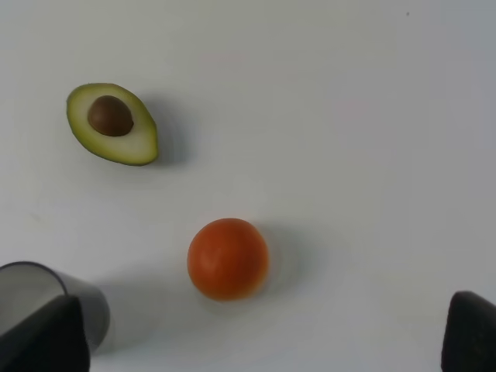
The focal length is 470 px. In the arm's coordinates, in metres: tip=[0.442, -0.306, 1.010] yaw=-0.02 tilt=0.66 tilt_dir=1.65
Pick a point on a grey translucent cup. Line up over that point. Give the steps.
Grey translucent cup: pixel (46, 287)
Where the gripper would land: (268, 310)
Offset right in the picture ≈ -0.155 m
Offset up in the picture ≈ 0.017 m
Picture right, in the arm's axes = (cos(yaw), sin(yaw)) = (cos(-0.02), sin(-0.02)) = (1.000, -0.020)
Picture up, in the arm's axes = (-sin(yaw), cos(yaw)) = (0.020, 1.000)
Move = offset right * picture right + offset up * picture up = -0.155 * (1.000, -0.020) + 0.017 * (0.020, 1.000) = (-0.155, 0.020) m
Target = tip + move = (0.442, -0.306) + (-0.155, 0.020) = (0.287, -0.286) m
Length of the move = sqrt((-0.155)^2 + 0.020^2) = 0.156 m
Lined up to begin with (within 0.02 m)? 0.156 >= 0.02, so no
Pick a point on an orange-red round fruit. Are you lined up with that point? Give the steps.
Orange-red round fruit: pixel (229, 258)
Where the gripper would land: (268, 310)
Offset right in the picture ≈ -0.029 m
Offset up in the picture ≈ 0.038 m
Picture right, in the arm's axes = (cos(yaw), sin(yaw)) = (cos(-0.02), sin(-0.02)) = (1.000, -0.020)
Picture up, in the arm's axes = (-sin(yaw), cos(yaw)) = (0.020, 1.000)
Move = offset right * picture right + offset up * picture up = -0.029 * (1.000, -0.020) + 0.038 * (0.020, 1.000) = (-0.028, 0.039) m
Target = tip + move = (0.442, -0.306) + (-0.028, 0.039) = (0.414, -0.267) m
Length of the move = sqrt((-0.028)^2 + 0.039^2) = 0.048 m
Lined up (within 0.02 m)? 0.048 >= 0.02, so no
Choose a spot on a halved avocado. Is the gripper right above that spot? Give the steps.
Halved avocado: pixel (113, 124)
Where the gripper would land: (268, 310)
Offset right in the picture ≈ -0.131 m
Offset up in the picture ≈ 0.156 m
Picture right, in the arm's axes = (cos(yaw), sin(yaw)) = (cos(-0.02), sin(-0.02)) = (1.000, -0.020)
Picture up, in the arm's axes = (-sin(yaw), cos(yaw)) = (0.020, 1.000)
Move = offset right * picture right + offset up * picture up = -0.131 * (1.000, -0.020) + 0.156 * (0.020, 1.000) = (-0.128, 0.159) m
Target = tip + move = (0.442, -0.306) + (-0.128, 0.159) = (0.314, -0.147) m
Length of the move = sqrt((-0.128)^2 + 0.159^2) = 0.204 m
Lined up (within 0.02 m)? 0.204 >= 0.02, so no
